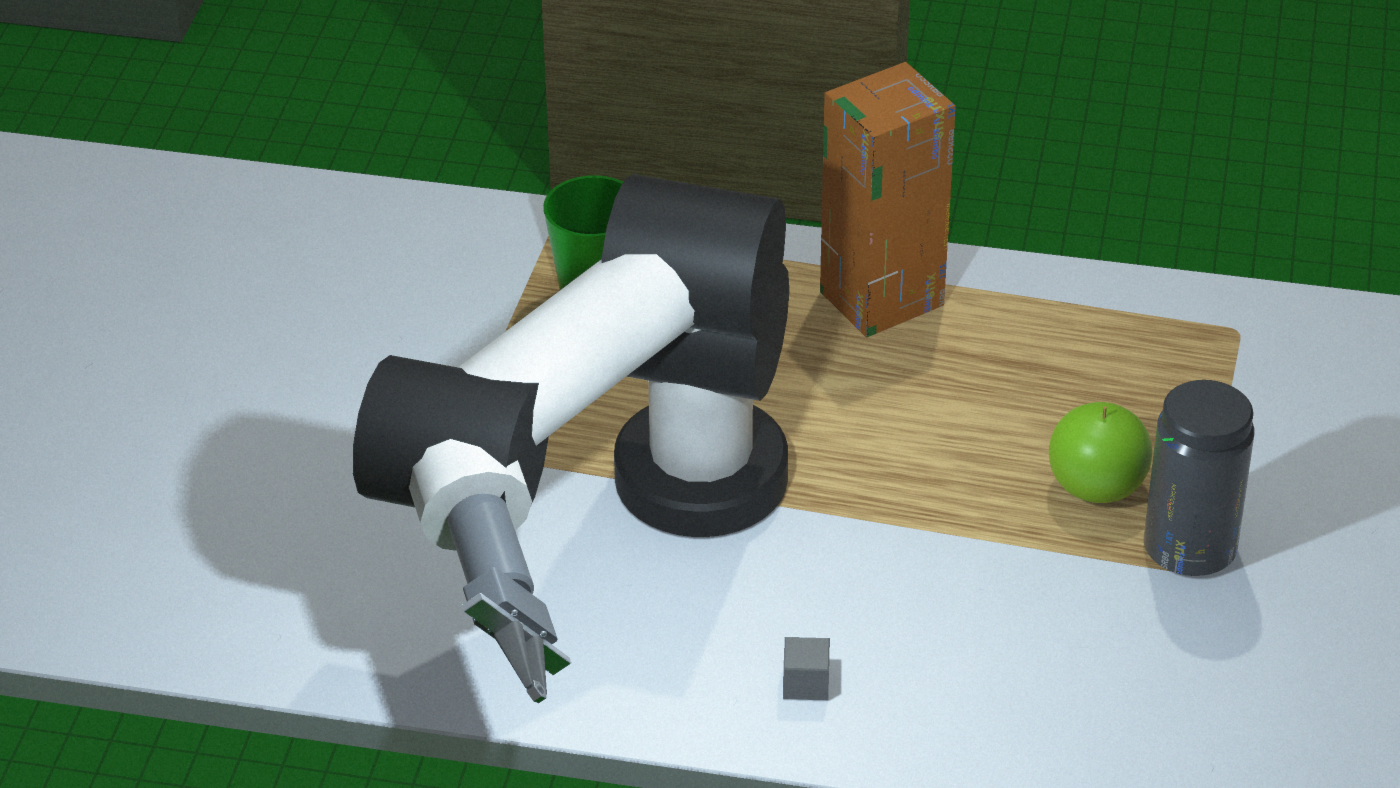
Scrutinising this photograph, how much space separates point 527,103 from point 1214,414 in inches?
87.31

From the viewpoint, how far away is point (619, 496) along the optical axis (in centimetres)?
248.0

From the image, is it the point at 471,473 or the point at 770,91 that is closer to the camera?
the point at 471,473

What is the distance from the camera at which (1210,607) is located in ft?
7.85

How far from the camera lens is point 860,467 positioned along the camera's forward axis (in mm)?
2509

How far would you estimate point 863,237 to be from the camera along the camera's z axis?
2.56 meters

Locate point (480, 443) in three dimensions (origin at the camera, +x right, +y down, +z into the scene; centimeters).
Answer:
(-15.0, 3.4, 220.4)

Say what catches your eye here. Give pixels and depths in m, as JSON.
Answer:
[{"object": "jar", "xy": [1199, 478], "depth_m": 2.343}, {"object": "nut", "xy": [536, 692], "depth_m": 2.099}]

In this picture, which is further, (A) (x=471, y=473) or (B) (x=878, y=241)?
(B) (x=878, y=241)

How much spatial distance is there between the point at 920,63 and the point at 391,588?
7.322 feet

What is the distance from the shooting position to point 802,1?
4000mm

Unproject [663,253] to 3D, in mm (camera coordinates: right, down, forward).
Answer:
(-26, -100, 2287)

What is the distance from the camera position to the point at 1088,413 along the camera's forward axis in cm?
244.8

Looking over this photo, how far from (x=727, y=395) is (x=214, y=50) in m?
2.30

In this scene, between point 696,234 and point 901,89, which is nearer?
point 696,234

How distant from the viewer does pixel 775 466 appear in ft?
8.07

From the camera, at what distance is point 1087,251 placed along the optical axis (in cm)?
418.1

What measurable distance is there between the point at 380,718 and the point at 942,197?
2.069ft
